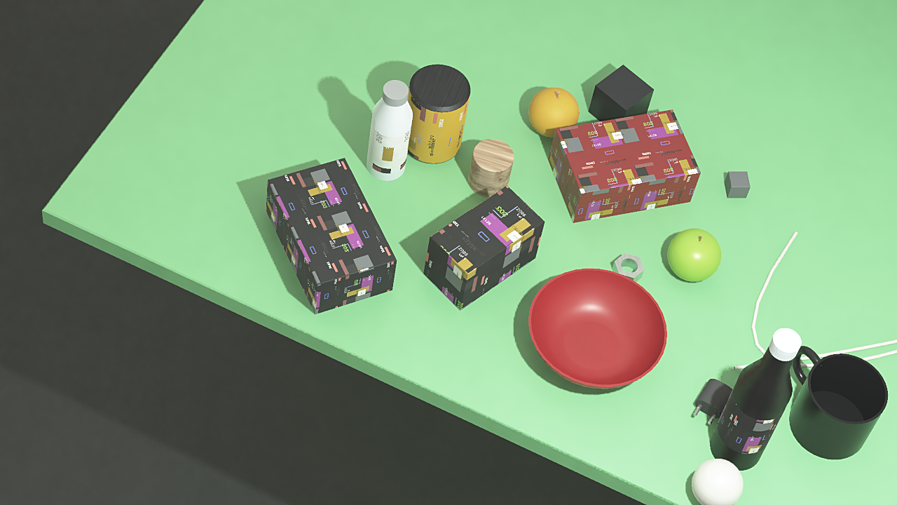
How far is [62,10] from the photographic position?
3.25 meters

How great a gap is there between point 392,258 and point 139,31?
1.23 metres

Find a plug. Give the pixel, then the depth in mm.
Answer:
[713, 399], 2162 mm

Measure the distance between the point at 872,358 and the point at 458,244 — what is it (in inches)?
20.20

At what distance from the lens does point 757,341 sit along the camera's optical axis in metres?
2.24

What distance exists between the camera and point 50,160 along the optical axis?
307.2cm

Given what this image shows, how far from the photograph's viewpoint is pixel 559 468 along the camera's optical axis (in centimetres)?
285.0

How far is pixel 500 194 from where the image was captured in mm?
2226

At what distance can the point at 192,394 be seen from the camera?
2854mm

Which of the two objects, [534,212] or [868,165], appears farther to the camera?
[868,165]

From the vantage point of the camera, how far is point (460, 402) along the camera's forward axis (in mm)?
2149

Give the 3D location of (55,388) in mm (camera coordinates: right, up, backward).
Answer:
(-589, -203, -2835)

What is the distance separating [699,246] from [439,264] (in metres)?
0.31

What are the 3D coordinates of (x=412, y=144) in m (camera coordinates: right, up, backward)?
(-0.044, 0.132, -2.320)

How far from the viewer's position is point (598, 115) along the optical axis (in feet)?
7.88

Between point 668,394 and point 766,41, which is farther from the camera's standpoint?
point 766,41

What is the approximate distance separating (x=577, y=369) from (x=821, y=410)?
28.2cm

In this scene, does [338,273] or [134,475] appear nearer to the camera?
[338,273]

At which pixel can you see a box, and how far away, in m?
(623,165), 2.290 m
